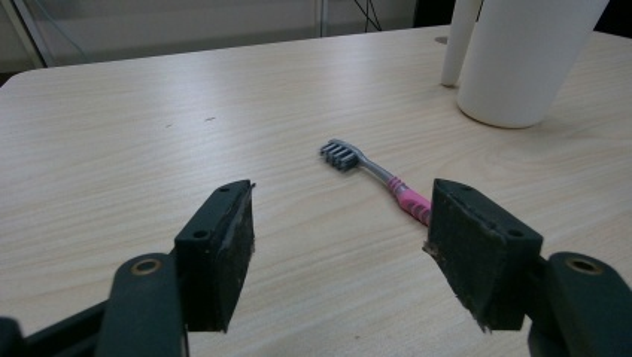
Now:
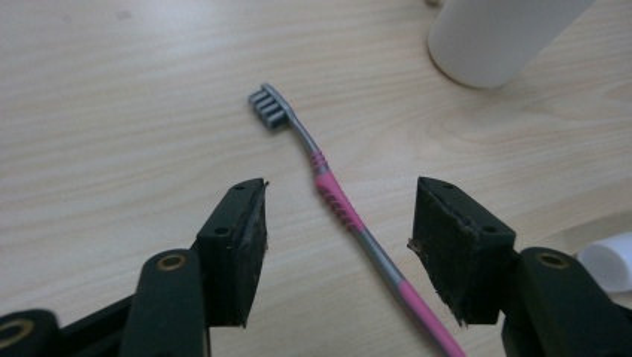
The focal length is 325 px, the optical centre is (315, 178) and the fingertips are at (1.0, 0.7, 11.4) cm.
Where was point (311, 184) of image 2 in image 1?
[395, 206]
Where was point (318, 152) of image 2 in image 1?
[393, 178]
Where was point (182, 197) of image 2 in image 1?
[272, 227]
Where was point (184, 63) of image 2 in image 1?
[260, 139]
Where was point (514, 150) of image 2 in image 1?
[581, 165]
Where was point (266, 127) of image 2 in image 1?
[340, 171]
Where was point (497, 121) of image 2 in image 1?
[549, 147]
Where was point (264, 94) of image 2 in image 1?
[334, 145]
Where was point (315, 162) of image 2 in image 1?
[393, 186]
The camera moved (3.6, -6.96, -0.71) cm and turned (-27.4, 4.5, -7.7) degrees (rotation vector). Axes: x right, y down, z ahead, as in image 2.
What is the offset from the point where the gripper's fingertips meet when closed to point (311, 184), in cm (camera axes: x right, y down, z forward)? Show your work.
Same point in image 1: (395, 206)
Lens distortion: small
Without the rotation = (395, 206) rotated by (27.4, -4.5, 7.7) degrees = (379, 55)
Shift in y = 55 − 184 = -129 px
Pixels from centre = 55 − 178 = -123 px
Depth = (focal length × move down − pixels from centre × move ahead) / shift = (325 × (-6.96) − (-123) × (-0.71)) / (-129) = (-2262 − 87.33) / (-129) = -2349.33 / (-129) = 18.2 cm
Right of the camera = (x − centre x) × depth / focal length = (311 − 315) × 18.2 / 325 = -0.2 cm
Down from the camera = (y − centre y) × depth / focal length = (184 − 178) × 18.2 / 325 = 0.3 cm
From the fingertips = (right, down, depth) − fingertips = (-0.2, 0.3, 18.2) − (1.0, 0.7, 11.4) = (-1.2, -0.4, 6.8) cm
If I closed now, would that point be between the fingertips? no
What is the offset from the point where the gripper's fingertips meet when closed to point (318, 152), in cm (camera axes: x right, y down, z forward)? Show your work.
Same point in image 1: (393, 178)
Lens distortion: small
Without the rotation = (393, 178) rotated by (27.4, -4.5, 7.7) degrees = (384, 22)
Shift in y = 22 − 152 = -130 px
Pixels from centre = 22 − 178 = -156 px
Depth = (focal length × move down − pixels from centre × move ahead) / shift = (325 × (-6.96) − (-156) × (-0.71)) / (-130) = (-2262 − 110.76) / (-130) = -2372.76 / (-130) = 18.3 cm
Right of the camera = (x − centre x) × depth / focal length = (318 − 315) × 18.3 / 325 = 0.2 cm
Down from the camera = (y − centre y) × depth / focal length = (152 − 178) × 18.3 / 325 = -1.5 cm
From the fingertips = (right, down, depth) − fingertips = (0.2, -1.5, 18.3) − (1.0, 0.7, 11.4) = (-0.8, -2.2, 6.9) cm
If I closed now, would that point be between the fingertips? no
